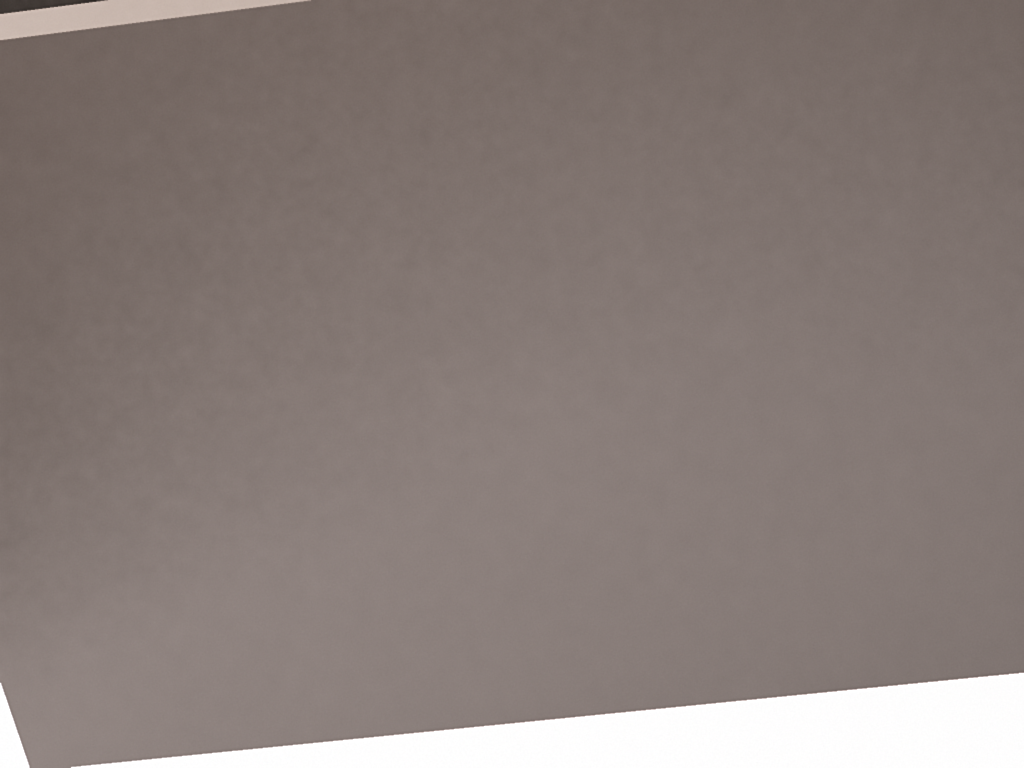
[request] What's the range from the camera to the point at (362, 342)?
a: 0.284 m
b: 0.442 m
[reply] a
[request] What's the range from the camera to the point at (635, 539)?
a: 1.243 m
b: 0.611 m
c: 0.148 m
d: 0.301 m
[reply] d
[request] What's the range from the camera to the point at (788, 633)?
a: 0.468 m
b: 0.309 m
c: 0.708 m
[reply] b
